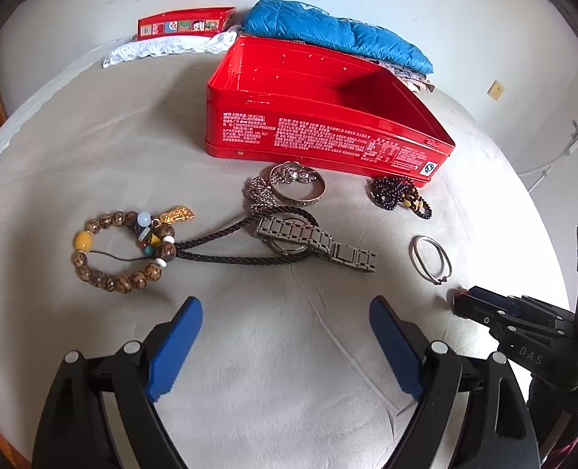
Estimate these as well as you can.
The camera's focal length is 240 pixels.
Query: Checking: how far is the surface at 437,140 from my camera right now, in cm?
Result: roughly 18.6 cm
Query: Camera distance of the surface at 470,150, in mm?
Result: roughly 389 mm
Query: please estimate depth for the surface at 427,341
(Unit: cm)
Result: roughly 7.2 cm
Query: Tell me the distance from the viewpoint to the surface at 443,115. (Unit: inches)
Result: roughly 18.2 in
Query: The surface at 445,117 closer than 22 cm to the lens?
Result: no
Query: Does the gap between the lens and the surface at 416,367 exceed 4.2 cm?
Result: yes
